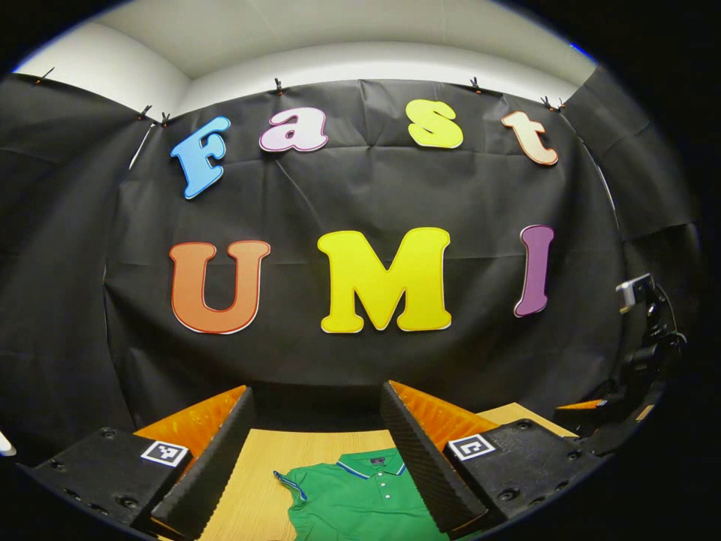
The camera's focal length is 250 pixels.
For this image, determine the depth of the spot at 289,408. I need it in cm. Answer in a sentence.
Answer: The estimated depth of the spot at 289,408 from the camera is 46.8 cm.
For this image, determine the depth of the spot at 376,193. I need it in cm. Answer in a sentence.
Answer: The estimated depth of the spot at 376,193 from the camera is 54.4 cm.
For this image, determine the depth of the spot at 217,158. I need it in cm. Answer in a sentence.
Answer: The estimated depth of the spot at 217,158 from the camera is 51.3 cm.
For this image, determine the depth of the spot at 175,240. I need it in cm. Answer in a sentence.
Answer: The estimated depth of the spot at 175,240 from the camera is 47.9 cm.
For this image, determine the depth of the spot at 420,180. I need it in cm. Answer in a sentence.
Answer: The estimated depth of the spot at 420,180 from the camera is 55.9 cm.
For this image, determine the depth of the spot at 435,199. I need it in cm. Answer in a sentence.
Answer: The estimated depth of the spot at 435,199 from the camera is 55.7 cm.
